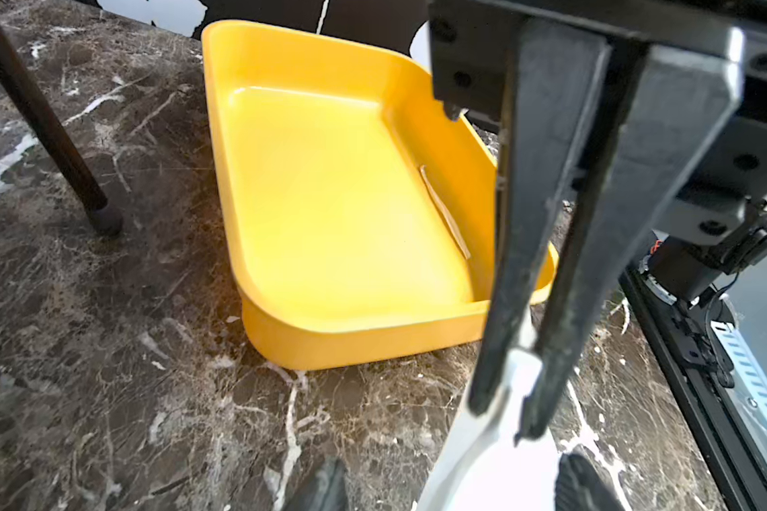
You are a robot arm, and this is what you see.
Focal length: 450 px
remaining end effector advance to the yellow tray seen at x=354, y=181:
36.4 cm.
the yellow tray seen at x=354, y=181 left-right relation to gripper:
Left.
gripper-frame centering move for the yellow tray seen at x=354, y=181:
Left by 9.0 cm / down by 8.8 cm.
